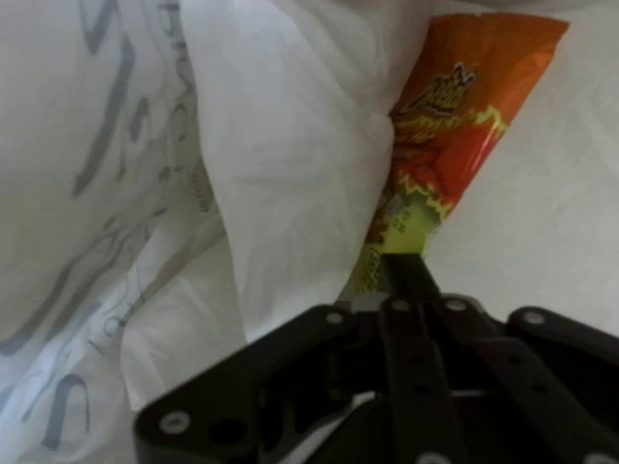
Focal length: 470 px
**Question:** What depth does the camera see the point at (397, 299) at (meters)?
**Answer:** 0.127

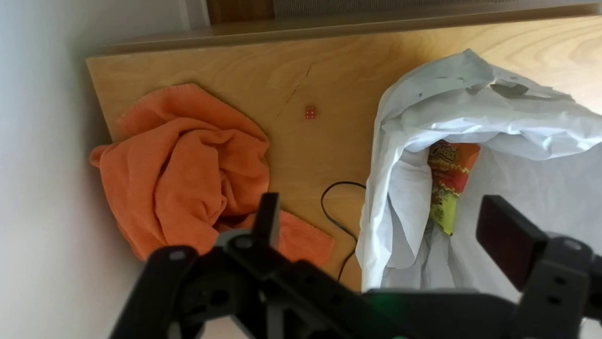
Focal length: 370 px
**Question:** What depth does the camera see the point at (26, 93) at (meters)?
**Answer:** 0.519

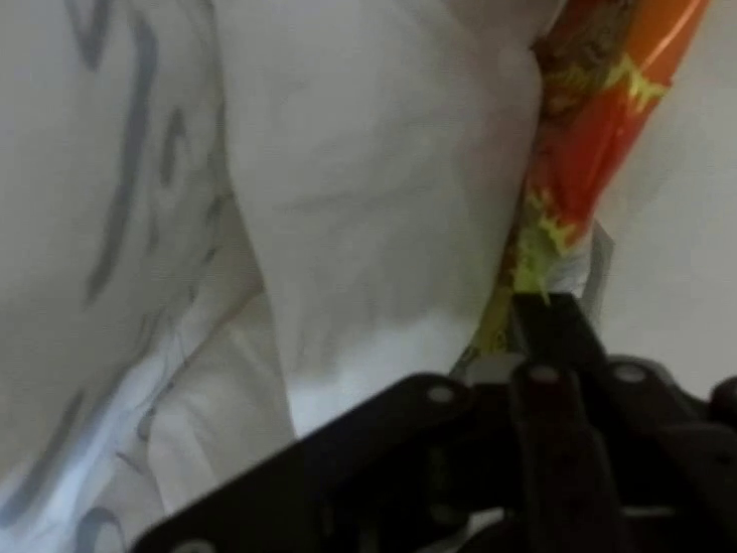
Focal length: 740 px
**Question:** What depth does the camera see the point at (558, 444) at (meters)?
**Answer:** 0.098

